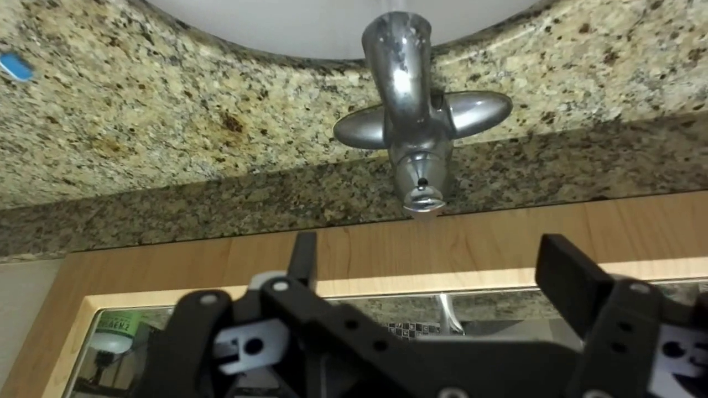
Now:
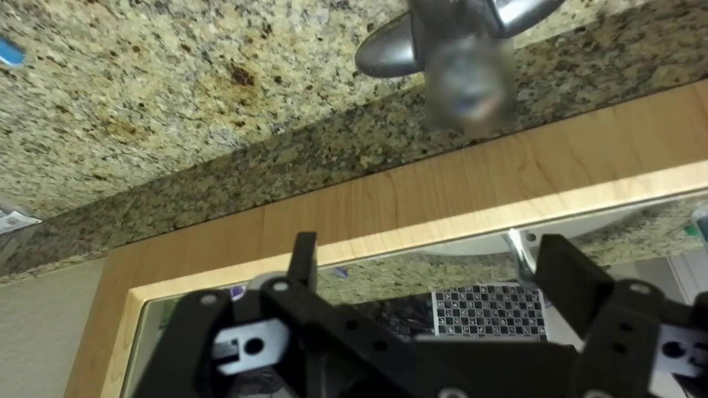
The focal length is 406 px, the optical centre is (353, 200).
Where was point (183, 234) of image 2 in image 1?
[149, 250]
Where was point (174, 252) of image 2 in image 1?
[137, 267]
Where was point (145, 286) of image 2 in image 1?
[101, 295]
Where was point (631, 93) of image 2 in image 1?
[542, 201]
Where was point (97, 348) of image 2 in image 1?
[43, 351]
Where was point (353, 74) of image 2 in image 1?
[329, 139]
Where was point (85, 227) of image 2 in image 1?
[42, 226]
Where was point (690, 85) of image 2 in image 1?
[582, 204]
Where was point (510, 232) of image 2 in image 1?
[439, 295]
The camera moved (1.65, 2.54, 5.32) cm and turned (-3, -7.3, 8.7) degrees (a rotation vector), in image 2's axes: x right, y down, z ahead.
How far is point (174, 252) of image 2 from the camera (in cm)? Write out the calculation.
In image 1: (137, 267)
Lens distortion: small
Corrected for the turn = (137, 267) rotated by (3, 7.3, -8.7) degrees = (211, 268)
Shift in x = 211 - 174 = 37 px
Pixels from centre = 211 - 353 = -142 px
Depth = (focal length * move right - pixels from centre * move ahead) / shift = (406 * 1.65 - (-142) * 5.32) / 37 = (669.9 - (-755.44)) / 37 = 1425.34 / 37 = 38.5 cm
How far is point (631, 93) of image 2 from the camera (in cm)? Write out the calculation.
In image 1: (542, 201)
Lens distortion: small
Corrected for the turn = (542, 201) rotated by (3, 7.3, -8.7) degrees = (606, 144)
Shift in y = 144 - 93 = 51 px
Pixels from centre = 144 - 200 = -56 px
Depth = (focal length * move down - pixels from centre * move ahead) / shift = (406 * 2.54 - (-56) * 5.32) / 51 = (1031.24 - (-297.92)) / 51 = 1329.16 / 51 = 26.1 cm
